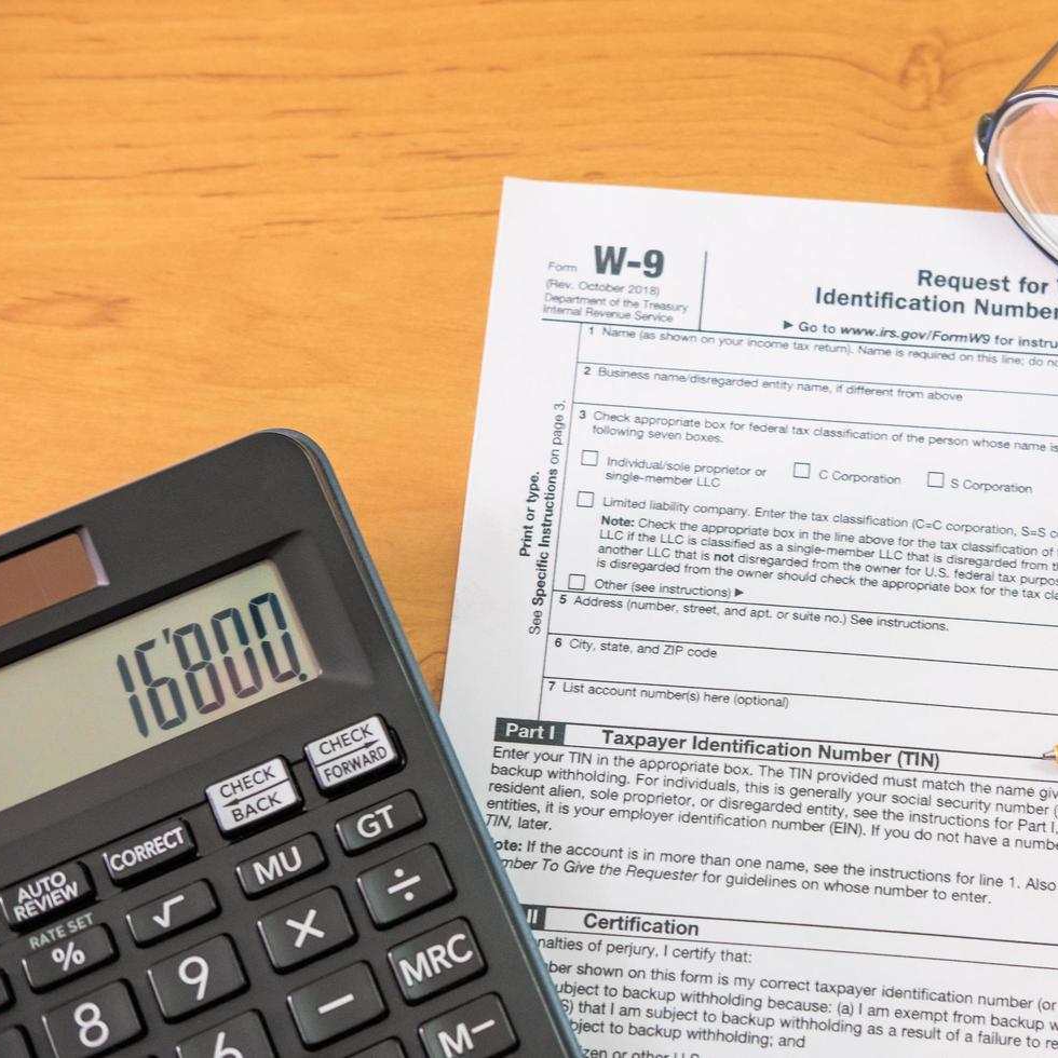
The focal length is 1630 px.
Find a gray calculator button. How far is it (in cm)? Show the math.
Position in the image: (337, 1004)
Edge pixels: (297, 1023), (375, 987)
Span in pixels = sqrt((375 - 297)^2 + (1023 - 987)^2) = 86 px
Physical span: about 1.2 cm
Depth = focal length * physical span / span in pixels = 1630 * 1.2 / 86 = 22.7 cm
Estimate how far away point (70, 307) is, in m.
0.299
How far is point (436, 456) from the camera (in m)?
0.293
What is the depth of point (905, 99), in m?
0.308
